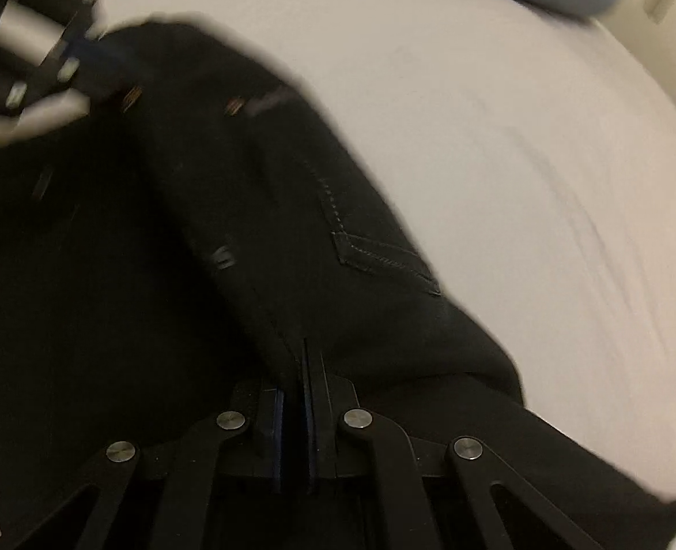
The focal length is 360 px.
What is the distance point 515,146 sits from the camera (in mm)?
244

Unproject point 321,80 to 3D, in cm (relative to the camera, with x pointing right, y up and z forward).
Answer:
(-0.9, 13.8, 22.7)

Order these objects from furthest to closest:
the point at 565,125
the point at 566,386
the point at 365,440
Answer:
the point at 565,125
the point at 566,386
the point at 365,440

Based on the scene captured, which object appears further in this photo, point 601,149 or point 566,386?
point 601,149

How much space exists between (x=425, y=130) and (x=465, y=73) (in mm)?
104

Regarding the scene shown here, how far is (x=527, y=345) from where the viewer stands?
0.186 meters

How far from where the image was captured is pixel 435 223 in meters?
0.201

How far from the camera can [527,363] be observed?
182 millimetres

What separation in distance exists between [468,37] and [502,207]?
224mm

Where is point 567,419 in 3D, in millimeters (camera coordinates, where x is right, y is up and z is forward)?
(143, -89, 175)

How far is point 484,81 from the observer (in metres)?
0.271

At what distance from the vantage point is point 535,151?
24.9cm

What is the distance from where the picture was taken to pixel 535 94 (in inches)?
11.27

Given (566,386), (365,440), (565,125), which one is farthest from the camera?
(565,125)

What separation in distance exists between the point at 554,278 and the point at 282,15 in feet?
0.997

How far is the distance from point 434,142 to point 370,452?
209mm

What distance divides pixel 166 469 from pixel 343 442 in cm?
4.0

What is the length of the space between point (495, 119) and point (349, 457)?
27.5 centimetres

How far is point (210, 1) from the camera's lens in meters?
0.250

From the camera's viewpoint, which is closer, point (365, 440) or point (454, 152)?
point (365, 440)

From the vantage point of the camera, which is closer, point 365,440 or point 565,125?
point 365,440

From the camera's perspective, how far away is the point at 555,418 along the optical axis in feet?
0.570

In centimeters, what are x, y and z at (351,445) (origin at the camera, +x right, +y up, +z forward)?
(0.4, -3.8, 7.4)
